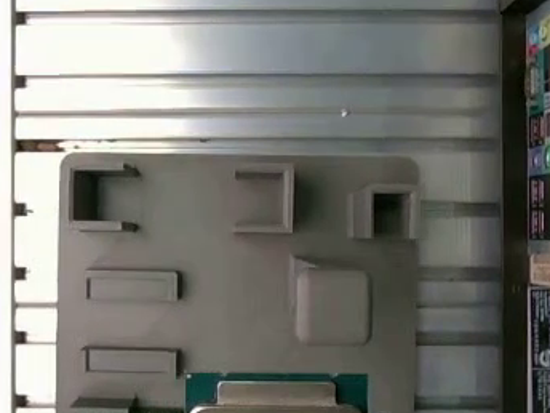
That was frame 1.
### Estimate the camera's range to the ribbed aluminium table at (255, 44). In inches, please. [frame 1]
around 15.5 inches

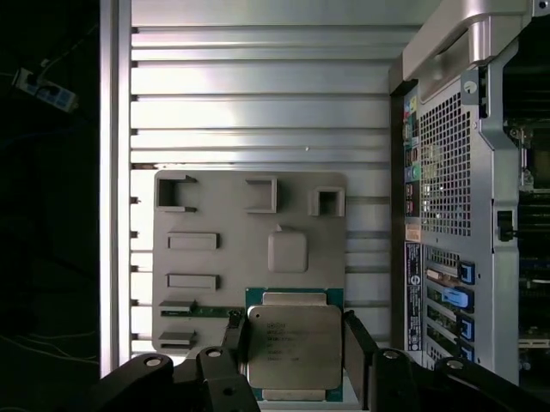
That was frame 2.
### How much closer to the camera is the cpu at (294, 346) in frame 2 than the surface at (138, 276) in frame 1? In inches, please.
8.6 inches

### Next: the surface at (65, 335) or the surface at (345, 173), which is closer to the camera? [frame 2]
the surface at (345, 173)

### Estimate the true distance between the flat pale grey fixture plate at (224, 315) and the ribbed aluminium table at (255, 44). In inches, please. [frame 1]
around 6.6 inches

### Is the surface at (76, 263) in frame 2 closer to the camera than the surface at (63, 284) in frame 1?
no

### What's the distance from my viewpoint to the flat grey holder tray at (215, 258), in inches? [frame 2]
around 15.2 inches

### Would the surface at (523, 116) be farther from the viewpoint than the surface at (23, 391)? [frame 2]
no

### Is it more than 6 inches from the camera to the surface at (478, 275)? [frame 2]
yes

